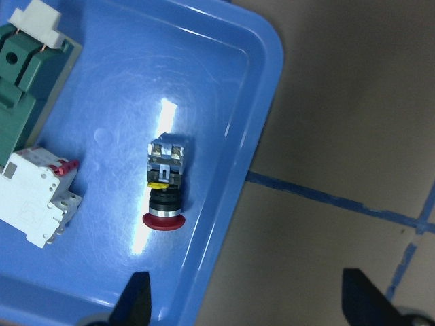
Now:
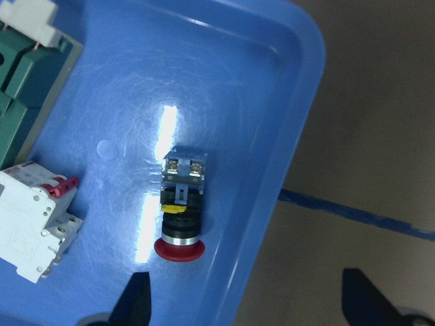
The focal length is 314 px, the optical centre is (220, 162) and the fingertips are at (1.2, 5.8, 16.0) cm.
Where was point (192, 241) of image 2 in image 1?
[174, 213]
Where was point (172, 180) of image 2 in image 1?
[156, 162]
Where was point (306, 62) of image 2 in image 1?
[268, 64]
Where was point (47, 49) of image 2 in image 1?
[52, 50]
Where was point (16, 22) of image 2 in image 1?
[27, 27]
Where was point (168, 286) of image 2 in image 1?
[155, 254]
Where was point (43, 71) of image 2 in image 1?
[49, 69]
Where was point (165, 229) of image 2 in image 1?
[151, 203]
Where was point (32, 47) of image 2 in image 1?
[40, 49]
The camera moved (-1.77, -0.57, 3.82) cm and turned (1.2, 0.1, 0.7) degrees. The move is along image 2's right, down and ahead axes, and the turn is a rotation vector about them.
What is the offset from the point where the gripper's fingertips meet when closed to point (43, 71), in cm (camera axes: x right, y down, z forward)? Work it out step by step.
In image 1: (49, 69)
Lens distortion: small
With the camera's turn undone = (49, 69) rotated by (-1.2, -0.1, -0.7) degrees = (48, 78)
Shift in y = 78 − 71 = 7 px, too small to triangulate
Depth ≈ 18.6 cm
Right of the camera = (x − centre x) × depth / focal length = (43 − 220) × 18.6 / 314 = -10.5 cm
Down from the camera = (y − centre y) × depth / focal length = (71 − 162) × 18.6 / 314 = -5.4 cm
From the fingertips = (right, down, depth) − fingertips = (-10.5, -5.4, 18.6) − (1.2, 5.8, 16.0) = (-11.7, -11.2, 2.6) cm
If I closed now, would that point be between the fingertips? no
